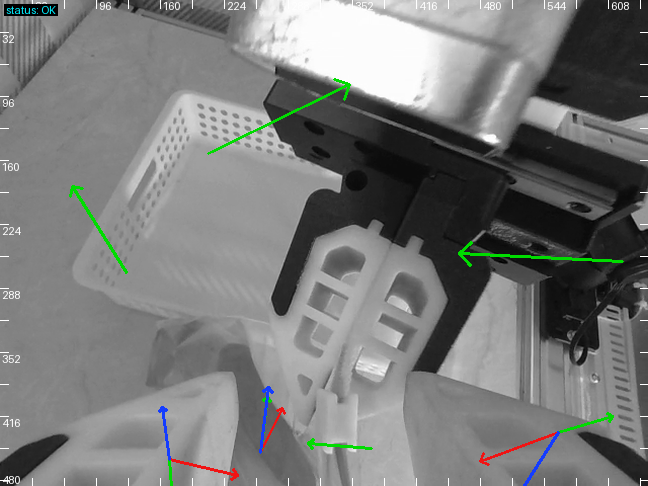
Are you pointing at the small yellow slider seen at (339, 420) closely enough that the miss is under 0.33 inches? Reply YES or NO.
NO

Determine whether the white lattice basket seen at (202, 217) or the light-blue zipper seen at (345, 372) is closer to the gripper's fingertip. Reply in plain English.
That would be the light-blue zipper.

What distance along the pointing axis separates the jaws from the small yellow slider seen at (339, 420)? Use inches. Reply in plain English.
It's 0.3 inches.

